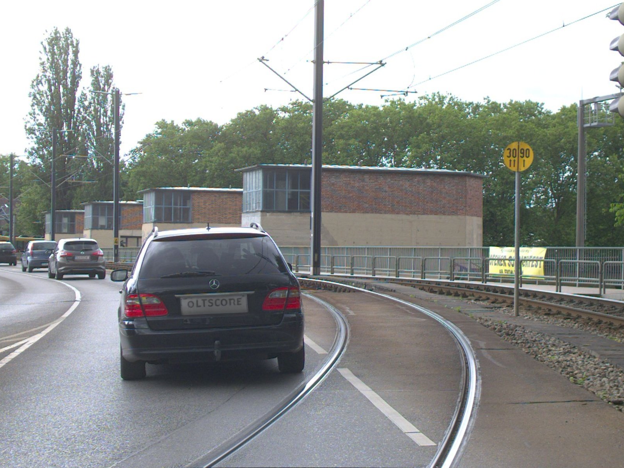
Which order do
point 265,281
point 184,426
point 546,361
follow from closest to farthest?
point 184,426 < point 265,281 < point 546,361

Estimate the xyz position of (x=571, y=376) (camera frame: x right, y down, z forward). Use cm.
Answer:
(270, 147, 1399)

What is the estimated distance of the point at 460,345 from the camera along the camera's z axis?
16966 mm

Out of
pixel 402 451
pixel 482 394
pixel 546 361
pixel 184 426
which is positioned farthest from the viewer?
pixel 546 361

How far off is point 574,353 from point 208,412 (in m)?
7.08

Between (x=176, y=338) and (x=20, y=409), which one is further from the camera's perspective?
(x=20, y=409)

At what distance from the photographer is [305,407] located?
11.4 metres

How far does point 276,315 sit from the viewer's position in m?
11.2

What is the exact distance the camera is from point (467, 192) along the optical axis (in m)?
74.4

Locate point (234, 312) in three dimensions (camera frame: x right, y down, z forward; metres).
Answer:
(-0.65, 0.65, 11.16)

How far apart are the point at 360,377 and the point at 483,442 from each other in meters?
4.21

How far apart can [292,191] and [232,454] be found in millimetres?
62602

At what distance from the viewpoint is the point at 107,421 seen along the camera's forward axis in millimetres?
10826

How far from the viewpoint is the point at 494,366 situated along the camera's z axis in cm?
1452

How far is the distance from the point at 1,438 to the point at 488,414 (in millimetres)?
3868

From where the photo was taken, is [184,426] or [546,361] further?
[546,361]

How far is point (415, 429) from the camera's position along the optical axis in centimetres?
999

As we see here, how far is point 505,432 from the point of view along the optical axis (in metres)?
9.96

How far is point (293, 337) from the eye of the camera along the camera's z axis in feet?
36.9

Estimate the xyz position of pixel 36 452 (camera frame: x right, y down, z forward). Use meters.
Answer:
(-1.95, 1.54, 9.45)

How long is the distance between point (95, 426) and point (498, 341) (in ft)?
26.6

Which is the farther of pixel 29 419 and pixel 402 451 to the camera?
pixel 29 419

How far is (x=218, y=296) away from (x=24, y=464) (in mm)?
2772
